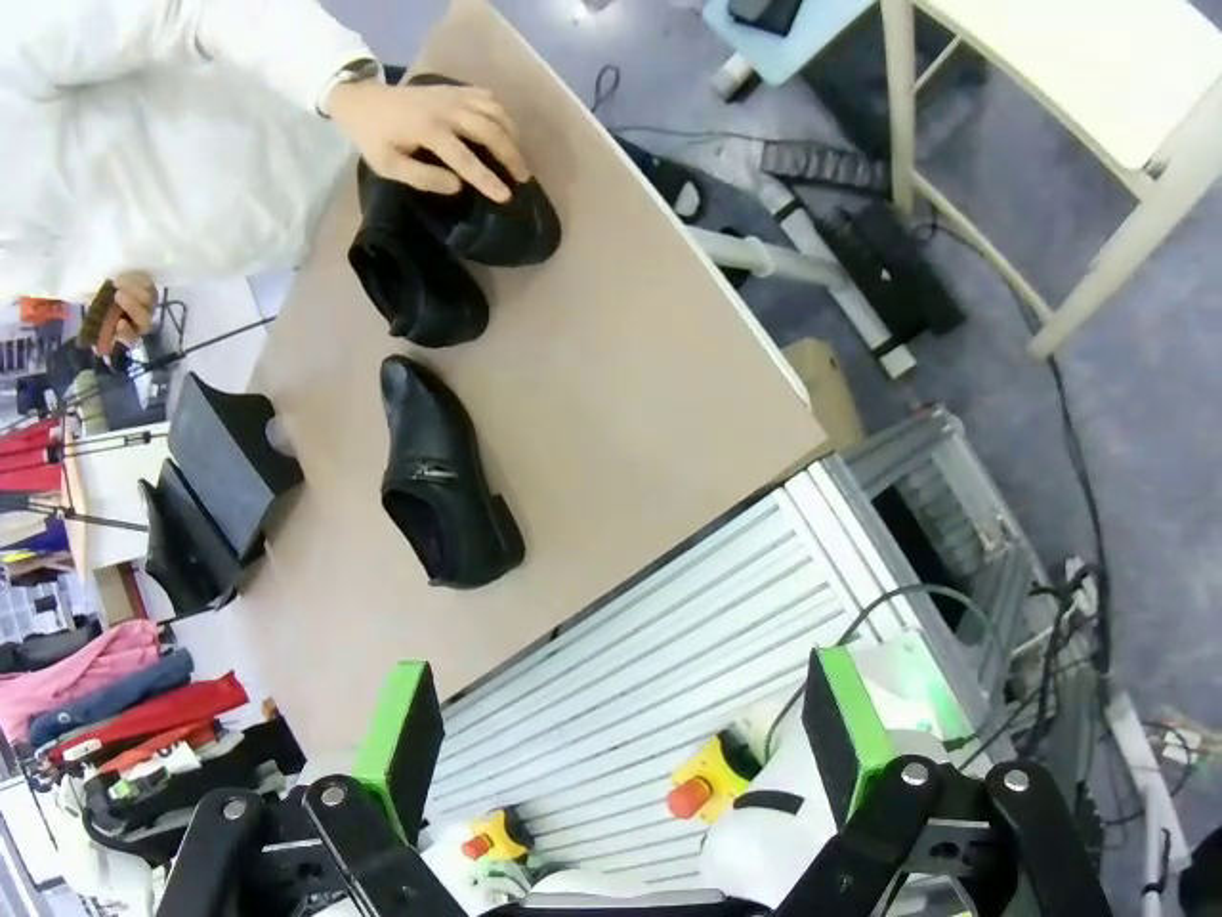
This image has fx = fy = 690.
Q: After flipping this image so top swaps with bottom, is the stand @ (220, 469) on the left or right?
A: left
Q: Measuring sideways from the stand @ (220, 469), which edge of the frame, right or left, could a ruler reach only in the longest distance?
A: right
